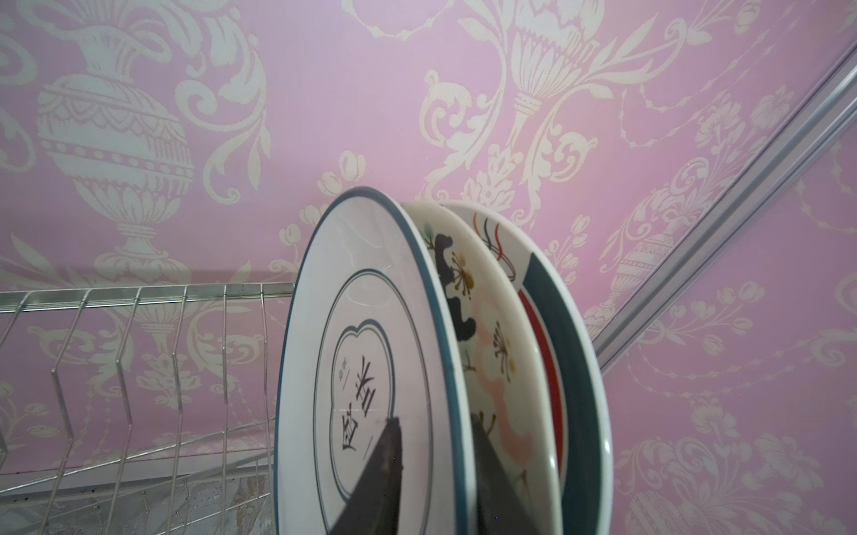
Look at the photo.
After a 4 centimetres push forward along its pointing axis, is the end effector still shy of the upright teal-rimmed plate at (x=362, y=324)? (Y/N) Y
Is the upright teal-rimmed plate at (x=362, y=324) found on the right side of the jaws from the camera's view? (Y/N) N
